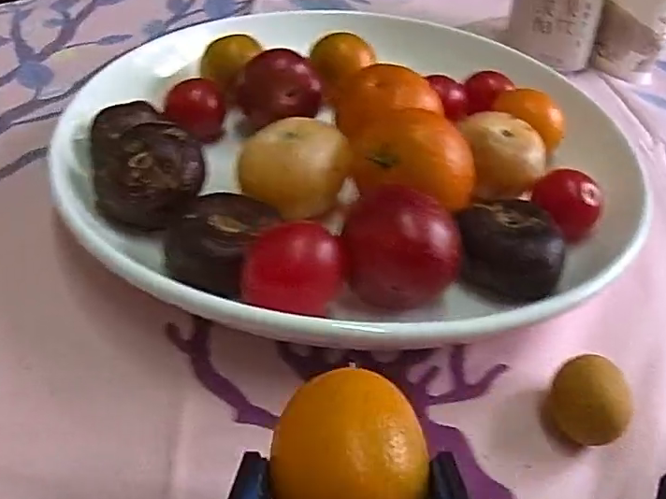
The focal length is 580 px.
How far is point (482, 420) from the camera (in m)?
0.173
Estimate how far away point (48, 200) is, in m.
0.225
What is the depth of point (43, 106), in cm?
28.3
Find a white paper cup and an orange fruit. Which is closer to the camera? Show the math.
White paper cup: pixel (643, 2), depth ≈ 31.5 cm
Orange fruit: pixel (346, 440), depth ≈ 10.6 cm
Comparison: 10.6 < 31.5
Answer: orange fruit
